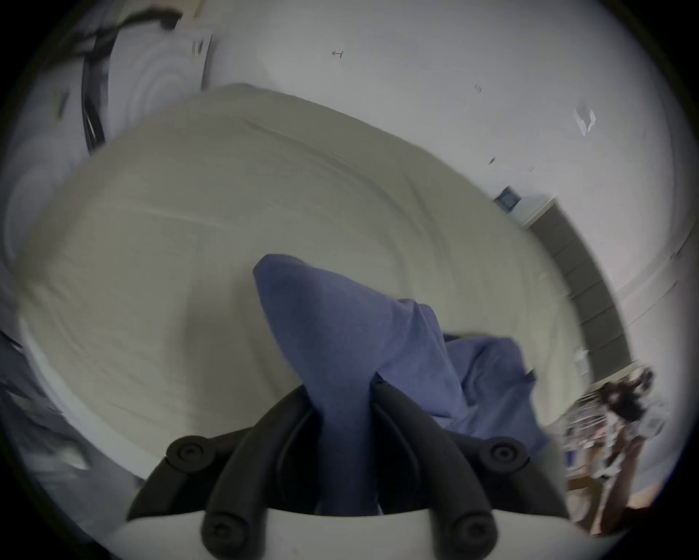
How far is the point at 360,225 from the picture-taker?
314 mm

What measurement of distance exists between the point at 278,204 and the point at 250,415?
0.280 meters

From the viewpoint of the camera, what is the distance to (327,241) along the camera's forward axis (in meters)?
0.280

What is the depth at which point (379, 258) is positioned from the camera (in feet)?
0.950

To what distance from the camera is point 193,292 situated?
194mm

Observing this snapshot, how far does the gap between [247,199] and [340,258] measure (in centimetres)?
17.8

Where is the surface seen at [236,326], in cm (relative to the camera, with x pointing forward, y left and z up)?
(19.3, 11.9, -4.8)

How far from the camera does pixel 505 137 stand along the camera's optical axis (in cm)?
71.7

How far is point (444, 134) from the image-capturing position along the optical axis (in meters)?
0.811

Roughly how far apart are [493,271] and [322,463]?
1.448 ft

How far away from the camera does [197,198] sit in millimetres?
260

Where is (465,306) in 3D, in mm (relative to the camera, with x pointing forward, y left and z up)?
(292, -180, -40)

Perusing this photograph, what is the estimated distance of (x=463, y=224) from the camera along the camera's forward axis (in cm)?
41.9

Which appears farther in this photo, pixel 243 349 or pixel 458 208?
pixel 458 208

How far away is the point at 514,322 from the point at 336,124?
0.738 m

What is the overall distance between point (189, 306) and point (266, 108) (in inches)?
30.22

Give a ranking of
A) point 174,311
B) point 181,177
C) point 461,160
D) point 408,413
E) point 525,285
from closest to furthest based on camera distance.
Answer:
1. point 408,413
2. point 174,311
3. point 181,177
4. point 525,285
5. point 461,160

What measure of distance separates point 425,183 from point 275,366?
1.668ft

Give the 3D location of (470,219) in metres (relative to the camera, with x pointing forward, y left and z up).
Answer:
(0.443, -0.297, 0.152)

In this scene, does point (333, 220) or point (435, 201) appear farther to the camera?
point (435, 201)

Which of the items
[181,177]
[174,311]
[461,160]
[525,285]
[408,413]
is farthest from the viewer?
[461,160]

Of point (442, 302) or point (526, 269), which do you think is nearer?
point (442, 302)

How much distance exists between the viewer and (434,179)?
0.503 meters
